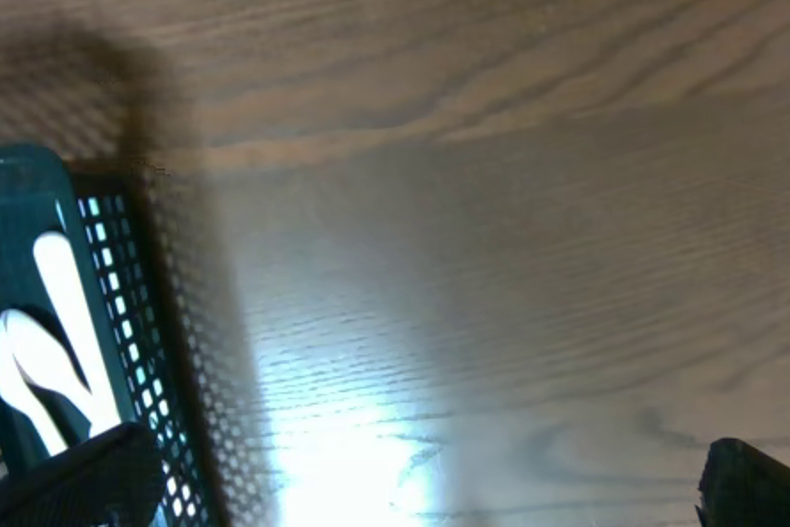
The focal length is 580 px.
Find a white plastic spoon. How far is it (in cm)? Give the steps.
Location: (54, 258)
Endpoints: (46, 233), (107, 416)
Span in the image = √((107 − 46)² + (416 − 233)²) = 193 px
Physical span ≈ 11.0 cm
Distance from the camera = focal length × physical span / span in the image = 580 × 11.0 / 193 = 33.1 cm
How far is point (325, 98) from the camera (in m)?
0.318
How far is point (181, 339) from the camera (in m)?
0.340
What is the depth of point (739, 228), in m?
0.338
